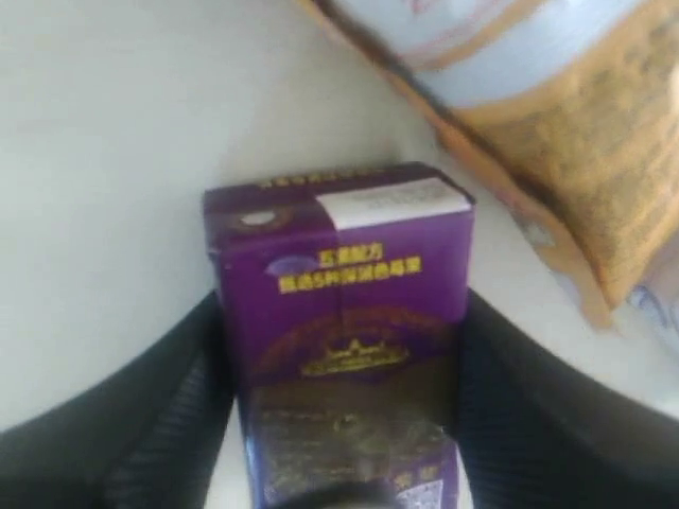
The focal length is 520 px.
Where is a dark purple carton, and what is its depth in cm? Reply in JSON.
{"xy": [341, 308], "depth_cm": 9.7}
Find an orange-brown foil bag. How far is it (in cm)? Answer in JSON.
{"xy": [573, 138], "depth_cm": 8.2}
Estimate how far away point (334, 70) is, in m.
0.12
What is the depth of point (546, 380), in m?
0.09
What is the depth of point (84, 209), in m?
0.11
